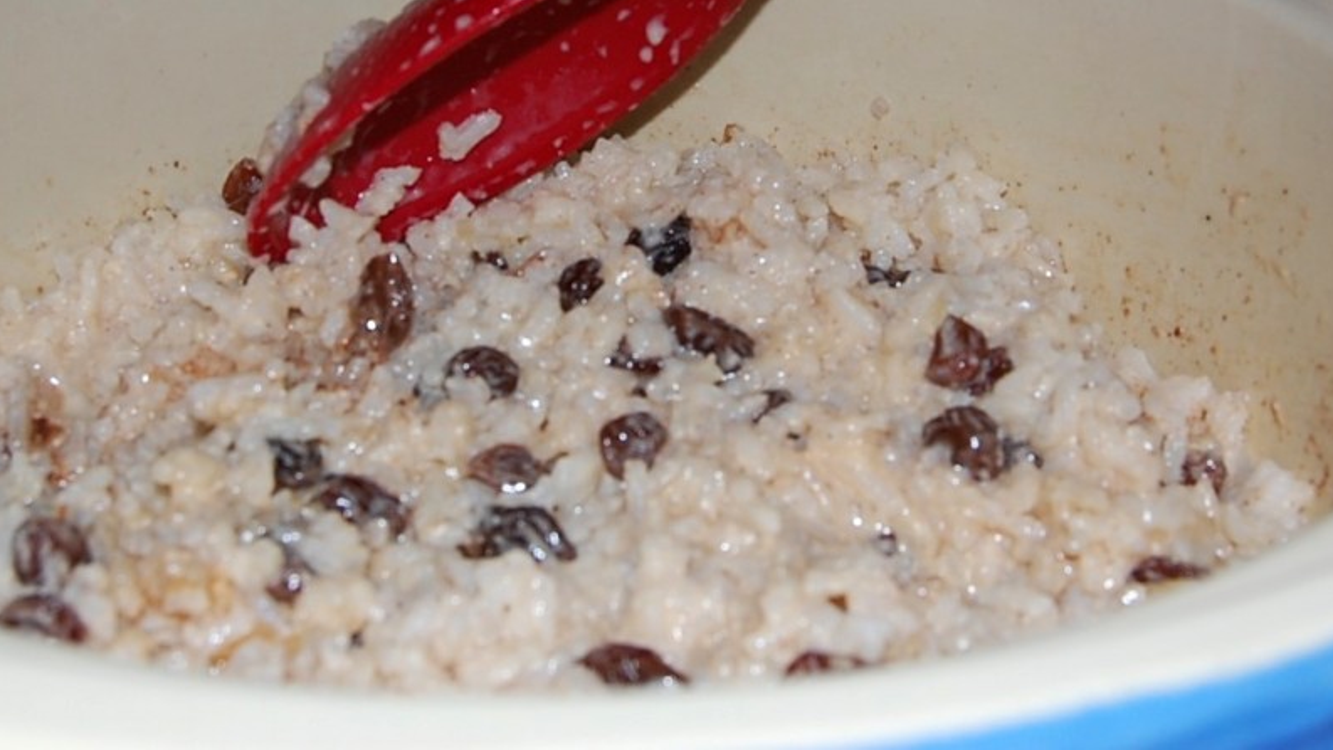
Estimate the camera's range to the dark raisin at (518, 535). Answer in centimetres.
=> ~37.8 cm
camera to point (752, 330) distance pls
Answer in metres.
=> ~0.427 m
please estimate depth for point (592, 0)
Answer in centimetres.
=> ~44.6 cm
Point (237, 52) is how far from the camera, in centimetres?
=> ~46.0 cm
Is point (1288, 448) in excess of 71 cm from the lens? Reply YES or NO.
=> NO
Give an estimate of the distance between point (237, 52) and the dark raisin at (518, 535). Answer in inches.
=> ~4.8 in
